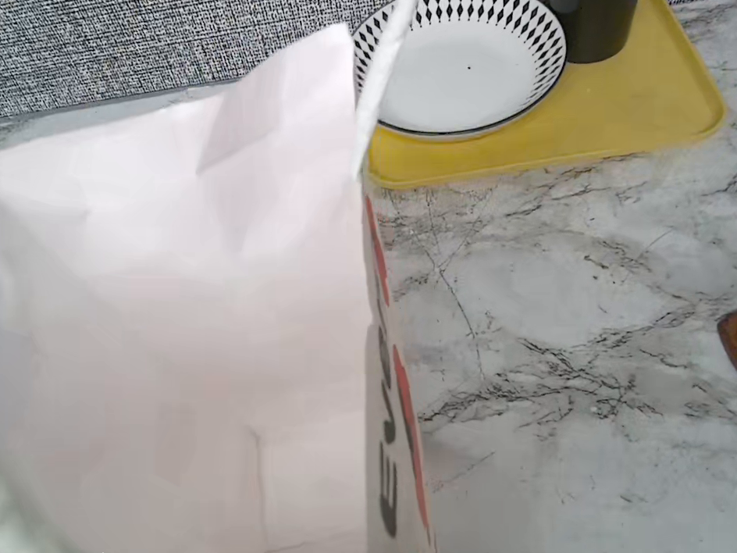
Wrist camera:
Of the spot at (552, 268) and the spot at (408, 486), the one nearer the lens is the spot at (408, 486).
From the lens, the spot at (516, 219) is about forty-five centimetres away.
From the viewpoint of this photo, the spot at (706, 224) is forty-two centimetres away.
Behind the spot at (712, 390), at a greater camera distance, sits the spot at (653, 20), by twenty centimetres.
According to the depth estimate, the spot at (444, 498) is thirty-four centimetres from the camera.
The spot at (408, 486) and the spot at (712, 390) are thirty-three centimetres apart.
